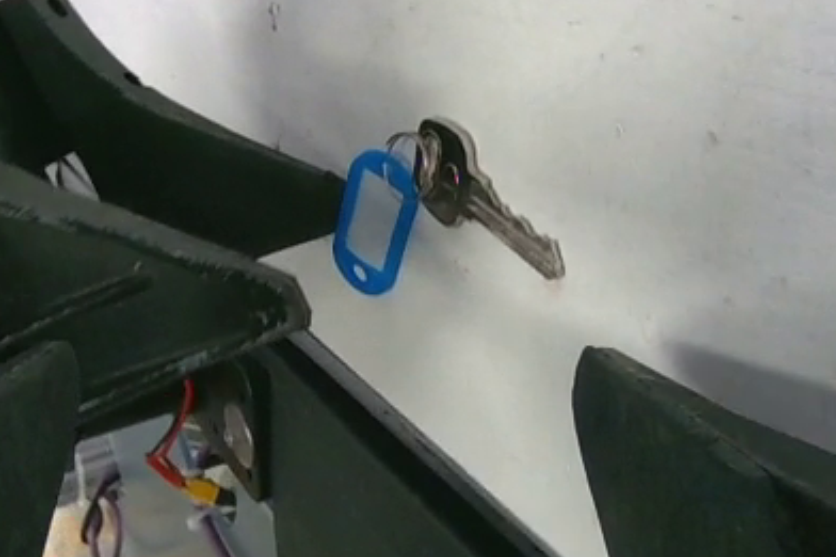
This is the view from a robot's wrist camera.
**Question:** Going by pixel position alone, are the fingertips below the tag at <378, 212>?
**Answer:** Yes.

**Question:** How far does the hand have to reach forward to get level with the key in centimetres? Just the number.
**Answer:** 6.2

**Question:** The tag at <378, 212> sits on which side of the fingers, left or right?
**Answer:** right

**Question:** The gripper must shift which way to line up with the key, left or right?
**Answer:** right

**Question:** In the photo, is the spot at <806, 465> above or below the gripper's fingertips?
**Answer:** Below.

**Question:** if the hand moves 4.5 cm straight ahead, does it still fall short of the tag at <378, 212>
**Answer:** Yes.

